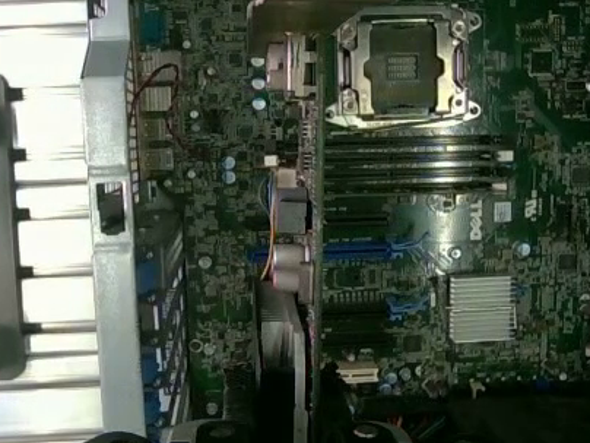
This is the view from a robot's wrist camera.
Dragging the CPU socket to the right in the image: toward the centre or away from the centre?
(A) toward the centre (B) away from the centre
B
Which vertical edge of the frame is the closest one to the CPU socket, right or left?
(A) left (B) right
B
